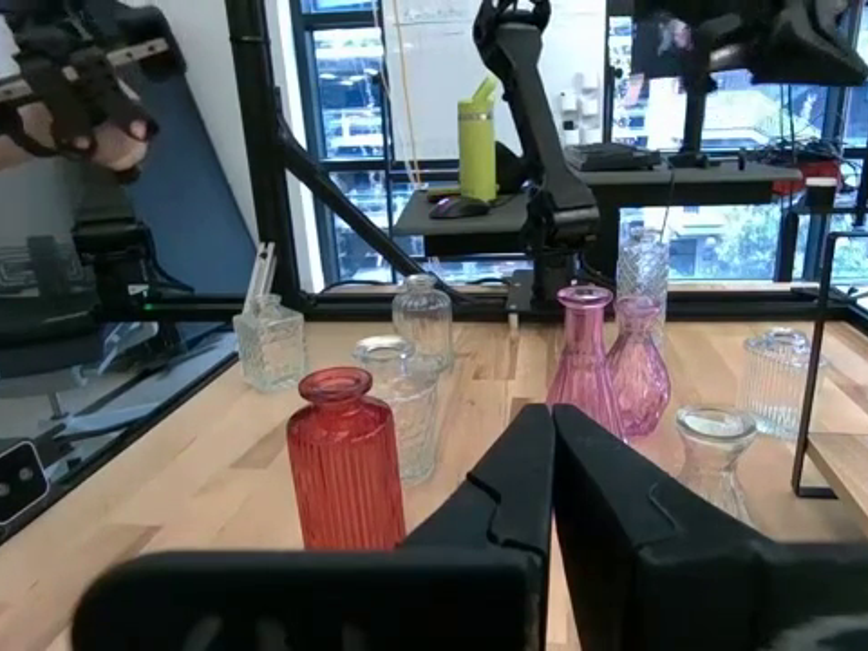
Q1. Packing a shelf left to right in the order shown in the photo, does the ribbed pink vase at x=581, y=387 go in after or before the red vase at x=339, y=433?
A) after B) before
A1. A

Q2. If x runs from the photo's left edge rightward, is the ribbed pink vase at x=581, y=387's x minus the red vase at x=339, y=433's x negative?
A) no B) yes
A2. A

